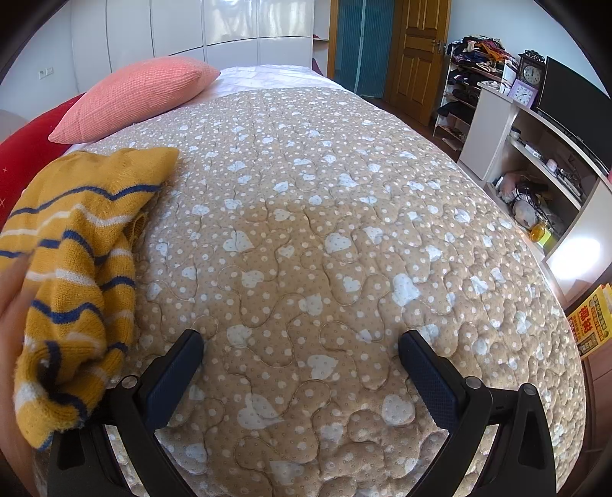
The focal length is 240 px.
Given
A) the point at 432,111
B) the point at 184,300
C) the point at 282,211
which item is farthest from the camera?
the point at 432,111

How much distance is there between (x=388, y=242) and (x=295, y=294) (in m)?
0.063

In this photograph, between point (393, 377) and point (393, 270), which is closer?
point (393, 377)

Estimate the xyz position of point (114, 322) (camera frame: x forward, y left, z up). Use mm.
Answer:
(75, 80, -25)

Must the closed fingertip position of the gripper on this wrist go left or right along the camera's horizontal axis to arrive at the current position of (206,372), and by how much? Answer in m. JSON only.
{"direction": "left", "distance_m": 0.042}

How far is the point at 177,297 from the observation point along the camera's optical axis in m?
0.110

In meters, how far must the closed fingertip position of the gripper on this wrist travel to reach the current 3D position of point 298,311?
0.026

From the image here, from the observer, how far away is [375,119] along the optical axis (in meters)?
0.270

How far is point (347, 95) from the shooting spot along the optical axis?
373 millimetres

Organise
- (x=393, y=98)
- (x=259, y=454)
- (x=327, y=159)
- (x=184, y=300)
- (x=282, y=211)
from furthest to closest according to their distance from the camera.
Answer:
(x=393, y=98)
(x=327, y=159)
(x=282, y=211)
(x=184, y=300)
(x=259, y=454)

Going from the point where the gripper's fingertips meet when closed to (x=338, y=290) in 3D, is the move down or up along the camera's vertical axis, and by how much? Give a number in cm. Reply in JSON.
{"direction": "up", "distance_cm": 2.3}

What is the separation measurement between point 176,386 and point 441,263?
14.6 cm

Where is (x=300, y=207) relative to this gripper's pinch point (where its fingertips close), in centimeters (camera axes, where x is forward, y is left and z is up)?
(2.1, 0.2, 7.3)

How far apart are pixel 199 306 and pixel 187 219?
7.0 cm

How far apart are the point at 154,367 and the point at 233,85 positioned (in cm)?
69.9

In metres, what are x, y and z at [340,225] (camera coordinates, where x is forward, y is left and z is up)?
(0.140, -0.024, 0.023)

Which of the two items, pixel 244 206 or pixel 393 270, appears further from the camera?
pixel 244 206

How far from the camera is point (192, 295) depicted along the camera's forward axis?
0.111m

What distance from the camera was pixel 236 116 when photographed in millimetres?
278

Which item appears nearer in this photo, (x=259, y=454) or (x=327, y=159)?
(x=259, y=454)

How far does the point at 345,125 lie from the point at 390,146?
71 mm

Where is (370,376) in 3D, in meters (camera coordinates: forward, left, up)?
(0.088, -0.029, -0.048)

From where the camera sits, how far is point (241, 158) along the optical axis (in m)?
0.196

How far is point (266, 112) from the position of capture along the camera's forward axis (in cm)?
28.0

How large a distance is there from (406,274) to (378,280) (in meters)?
0.017

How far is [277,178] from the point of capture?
0.172m

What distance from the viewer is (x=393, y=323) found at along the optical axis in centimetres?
10.2
